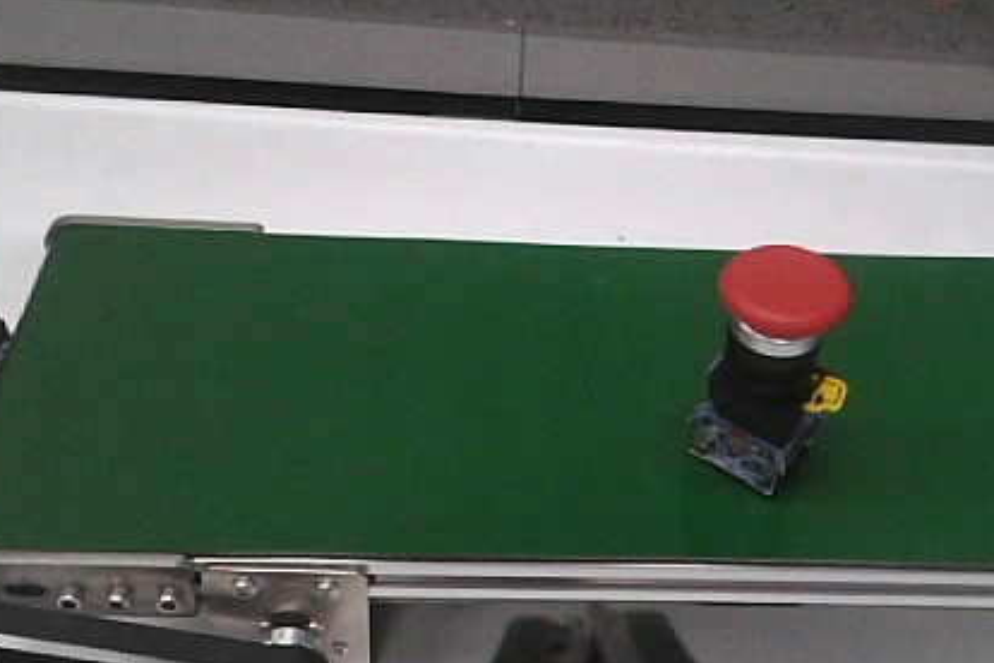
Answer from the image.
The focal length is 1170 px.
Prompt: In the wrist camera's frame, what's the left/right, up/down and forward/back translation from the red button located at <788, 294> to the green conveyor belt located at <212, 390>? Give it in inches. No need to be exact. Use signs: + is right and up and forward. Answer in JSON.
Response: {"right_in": -7, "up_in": -1, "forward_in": 2}

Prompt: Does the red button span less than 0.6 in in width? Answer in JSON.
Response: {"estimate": false}

